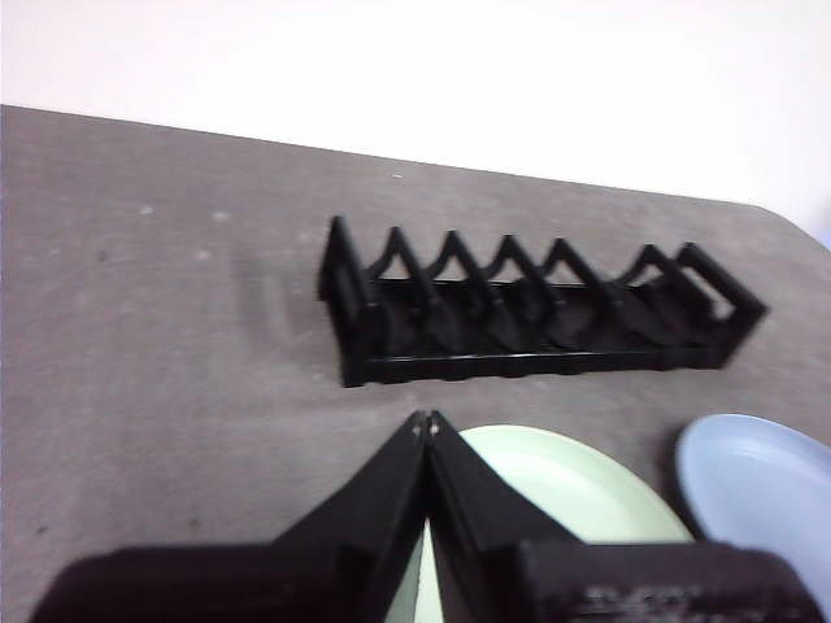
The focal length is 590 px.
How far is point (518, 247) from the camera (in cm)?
52.2
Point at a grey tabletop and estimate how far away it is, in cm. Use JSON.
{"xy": [157, 338], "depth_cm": 42.2}
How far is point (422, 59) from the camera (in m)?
0.737
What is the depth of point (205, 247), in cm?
52.7
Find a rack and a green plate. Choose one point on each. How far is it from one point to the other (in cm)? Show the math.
Rack: pixel (533, 313), depth ≈ 50.3 cm
Green plate: pixel (571, 499), depth ≈ 40.0 cm
Gap across the image ≈ 12.6 cm
Depth gap = 50.3 - 40.0 = 10.3 cm
Total distance = sqrt(gap across the image^2 + depth gap^2) = sqrt(12.6^2 + 10.3^2) = 16.3 cm
